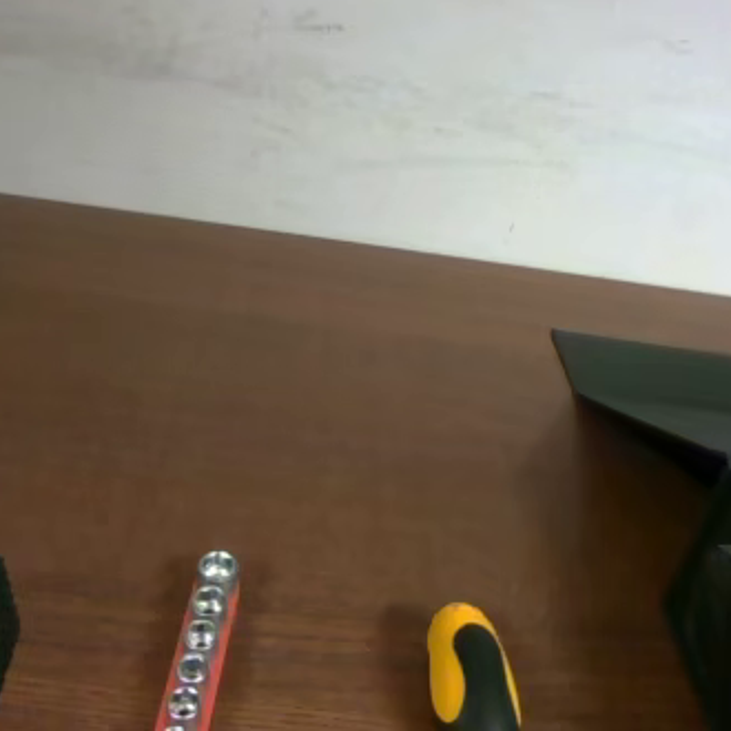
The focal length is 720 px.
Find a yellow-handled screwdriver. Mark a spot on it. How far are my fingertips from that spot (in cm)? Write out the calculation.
Where the fingertips would meet: pixel (352, 588), depth: about 9.5 cm
Yellow-handled screwdriver: pixel (472, 676), depth: about 24.3 cm
Forward = object depth - fingertip depth = 24.3 - 9.5 = 14.8 cm
Right of the fingertips: about 3.9 cm
Down from the fingertips: about 8.2 cm
Straight-line distance = sqrt(forward^2 + right^2 + down^2) = sqrt(14.8^2 + 3.9^2 + 8.2^2) = 17.4 cm
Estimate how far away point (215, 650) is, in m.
0.249
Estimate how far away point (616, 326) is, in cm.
56.5
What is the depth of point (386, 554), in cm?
32.5
